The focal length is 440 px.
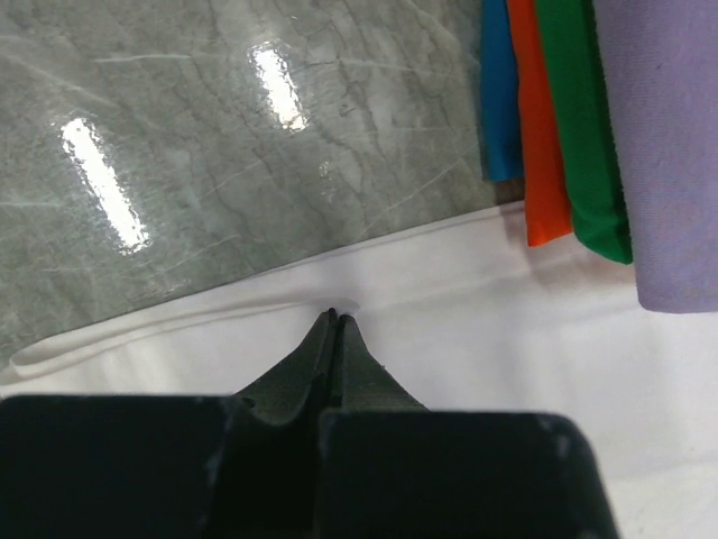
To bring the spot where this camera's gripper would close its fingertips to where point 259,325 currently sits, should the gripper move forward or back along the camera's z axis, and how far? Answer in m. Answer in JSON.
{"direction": "forward", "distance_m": 0.030}

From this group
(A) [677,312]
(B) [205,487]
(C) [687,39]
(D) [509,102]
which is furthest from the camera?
(D) [509,102]

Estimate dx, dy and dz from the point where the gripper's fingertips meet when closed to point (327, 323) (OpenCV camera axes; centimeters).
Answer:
(-0.3, -0.2, -1.6)

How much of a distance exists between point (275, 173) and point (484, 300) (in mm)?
104

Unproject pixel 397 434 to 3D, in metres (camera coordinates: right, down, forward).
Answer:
(0.003, 0.012, 0.032)

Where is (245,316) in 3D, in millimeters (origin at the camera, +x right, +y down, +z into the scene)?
(-45, 18, 177)

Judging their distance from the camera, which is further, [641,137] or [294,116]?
[294,116]

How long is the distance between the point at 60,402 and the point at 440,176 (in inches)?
6.36

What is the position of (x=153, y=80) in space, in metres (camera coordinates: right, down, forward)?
(-0.071, -0.067, 0.152)

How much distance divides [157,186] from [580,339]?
19.6 centimetres

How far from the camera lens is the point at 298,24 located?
0.155 m

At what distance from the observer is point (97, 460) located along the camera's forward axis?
0.101 ft

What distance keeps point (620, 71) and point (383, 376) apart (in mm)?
88

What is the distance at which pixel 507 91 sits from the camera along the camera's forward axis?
159 mm

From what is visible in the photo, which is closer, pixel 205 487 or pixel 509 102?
pixel 205 487

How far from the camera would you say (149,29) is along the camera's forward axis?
0.486 ft

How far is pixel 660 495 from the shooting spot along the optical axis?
0.794 ft

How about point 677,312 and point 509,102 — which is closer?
point 677,312

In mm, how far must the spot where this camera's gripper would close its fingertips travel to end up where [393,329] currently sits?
46

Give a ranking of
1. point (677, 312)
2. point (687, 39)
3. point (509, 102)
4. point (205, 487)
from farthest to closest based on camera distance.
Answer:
point (509, 102)
point (677, 312)
point (687, 39)
point (205, 487)

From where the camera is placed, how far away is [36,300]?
0.534ft

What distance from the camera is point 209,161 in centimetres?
16.1

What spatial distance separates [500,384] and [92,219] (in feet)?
0.609

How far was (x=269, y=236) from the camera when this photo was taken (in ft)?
0.563

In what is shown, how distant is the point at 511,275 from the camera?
7.59 inches

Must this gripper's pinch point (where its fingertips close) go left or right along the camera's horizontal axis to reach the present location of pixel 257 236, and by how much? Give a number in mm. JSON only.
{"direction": "left", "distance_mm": 33}
